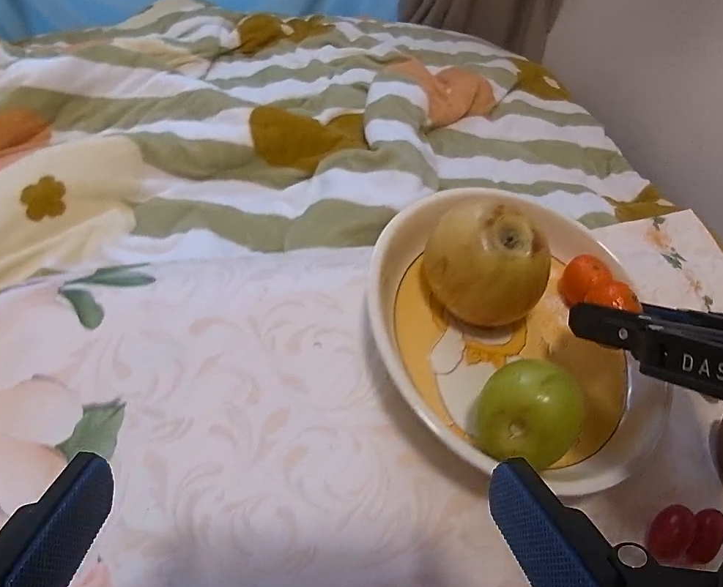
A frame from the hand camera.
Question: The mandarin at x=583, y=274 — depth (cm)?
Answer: Around 26.9 cm.

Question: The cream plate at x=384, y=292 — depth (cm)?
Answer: Around 23.7 cm.

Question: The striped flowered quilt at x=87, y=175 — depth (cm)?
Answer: Around 50.6 cm.

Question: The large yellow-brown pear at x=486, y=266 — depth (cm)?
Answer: Around 22.1 cm.

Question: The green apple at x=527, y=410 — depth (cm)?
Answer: Around 18.4 cm.

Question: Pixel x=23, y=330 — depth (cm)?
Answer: Around 21.0 cm.

